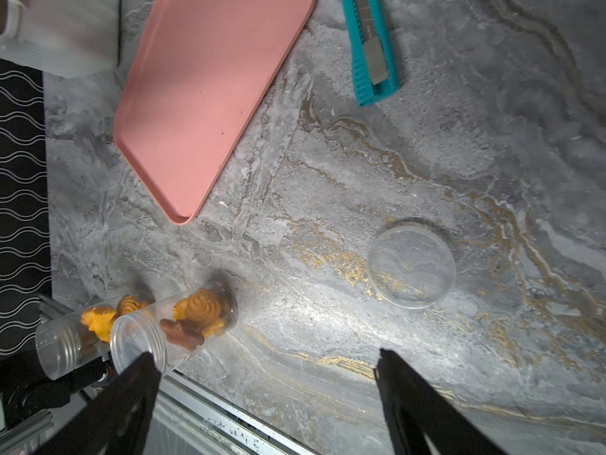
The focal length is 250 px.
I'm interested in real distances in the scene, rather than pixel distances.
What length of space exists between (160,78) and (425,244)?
378 mm

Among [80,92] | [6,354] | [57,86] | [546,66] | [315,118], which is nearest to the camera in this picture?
[546,66]

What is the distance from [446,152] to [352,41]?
11.7 centimetres

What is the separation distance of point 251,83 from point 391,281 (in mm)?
239

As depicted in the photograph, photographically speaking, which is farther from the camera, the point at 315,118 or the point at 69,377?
the point at 69,377

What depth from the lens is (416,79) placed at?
0.720 feet

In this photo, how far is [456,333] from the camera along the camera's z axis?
22.3cm

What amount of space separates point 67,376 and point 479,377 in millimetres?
556

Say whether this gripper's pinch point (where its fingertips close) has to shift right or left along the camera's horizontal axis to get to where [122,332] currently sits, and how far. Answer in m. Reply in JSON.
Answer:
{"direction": "left", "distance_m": 0.156}

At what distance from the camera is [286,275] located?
27.9 centimetres

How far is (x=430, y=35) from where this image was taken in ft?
0.70

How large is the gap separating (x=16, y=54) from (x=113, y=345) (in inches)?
16.50

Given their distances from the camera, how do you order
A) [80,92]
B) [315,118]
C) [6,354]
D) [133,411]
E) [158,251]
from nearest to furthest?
1. [133,411]
2. [315,118]
3. [158,251]
4. [80,92]
5. [6,354]

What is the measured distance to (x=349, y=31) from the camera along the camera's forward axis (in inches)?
8.94

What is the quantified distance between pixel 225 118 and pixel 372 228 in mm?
202

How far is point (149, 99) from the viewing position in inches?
13.37

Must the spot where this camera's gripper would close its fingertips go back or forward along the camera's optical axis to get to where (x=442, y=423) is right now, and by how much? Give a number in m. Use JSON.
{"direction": "back", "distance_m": 0.021}

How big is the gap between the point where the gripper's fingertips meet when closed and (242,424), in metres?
0.30

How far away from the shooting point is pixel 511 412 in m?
0.21

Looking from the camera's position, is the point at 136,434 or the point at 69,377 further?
the point at 69,377

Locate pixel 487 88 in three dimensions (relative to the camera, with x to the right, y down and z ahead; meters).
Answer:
(0.132, -0.094, 0.203)

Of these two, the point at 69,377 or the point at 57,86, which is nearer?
the point at 69,377

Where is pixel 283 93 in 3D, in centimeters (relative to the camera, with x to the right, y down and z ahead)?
(-2.2, -13.1, 26.4)

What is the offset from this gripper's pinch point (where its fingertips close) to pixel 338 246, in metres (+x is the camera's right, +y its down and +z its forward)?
(0.044, -0.032, 0.159)

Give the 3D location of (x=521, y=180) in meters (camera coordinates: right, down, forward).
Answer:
(0.151, -0.031, 0.200)

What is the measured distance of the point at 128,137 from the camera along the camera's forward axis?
1.200 ft

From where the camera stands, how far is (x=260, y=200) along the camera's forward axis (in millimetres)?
285
